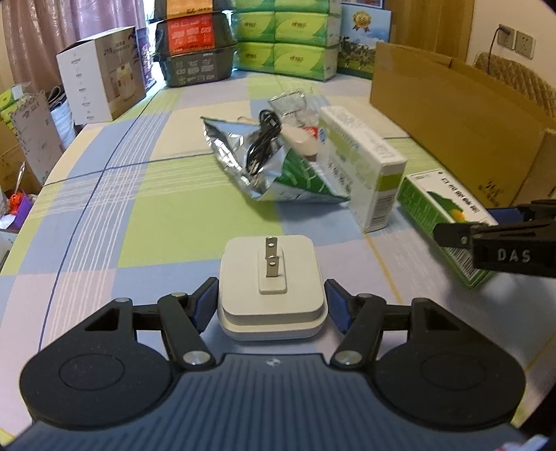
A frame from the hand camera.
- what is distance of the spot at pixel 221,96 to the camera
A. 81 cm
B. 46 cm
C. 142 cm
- B.
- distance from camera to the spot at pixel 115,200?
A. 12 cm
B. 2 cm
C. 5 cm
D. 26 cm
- D.
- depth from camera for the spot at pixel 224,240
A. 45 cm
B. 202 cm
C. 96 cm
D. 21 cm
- D.
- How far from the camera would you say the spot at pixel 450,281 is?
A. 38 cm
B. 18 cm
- B.
